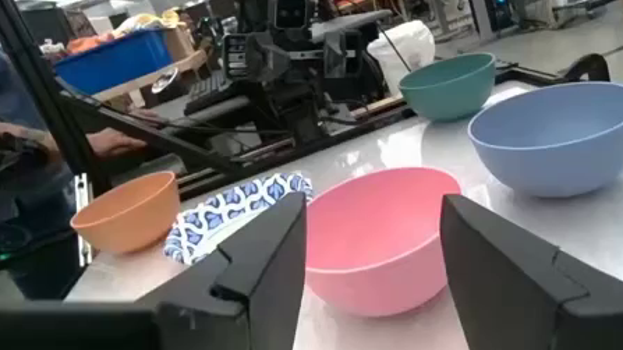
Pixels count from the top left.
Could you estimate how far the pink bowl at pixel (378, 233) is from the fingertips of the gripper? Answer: About 0.31 meters straight-line.
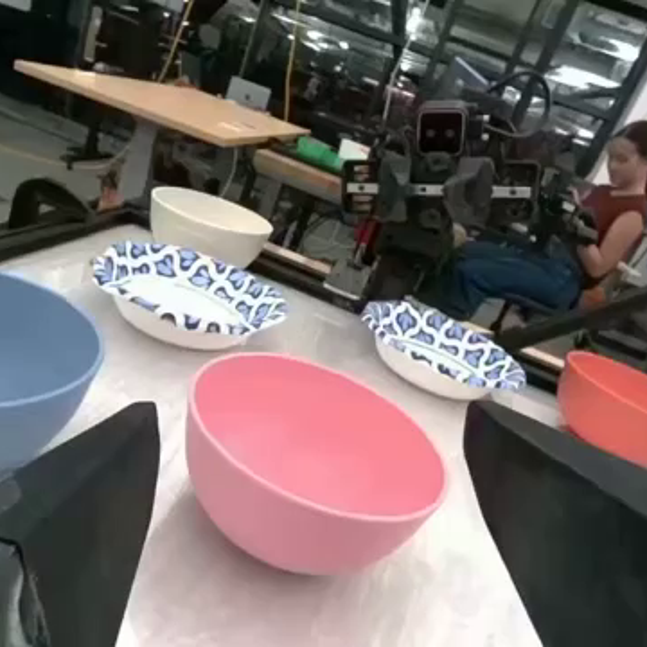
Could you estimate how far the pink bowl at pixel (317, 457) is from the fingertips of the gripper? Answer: About 0.29 meters straight-line.
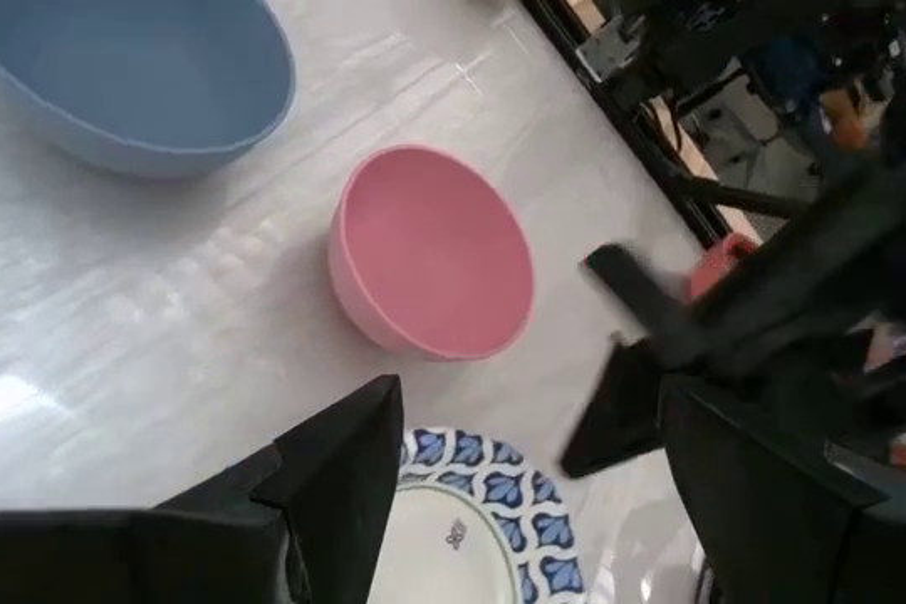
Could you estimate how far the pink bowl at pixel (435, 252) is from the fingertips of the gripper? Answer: About 0.32 meters straight-line.
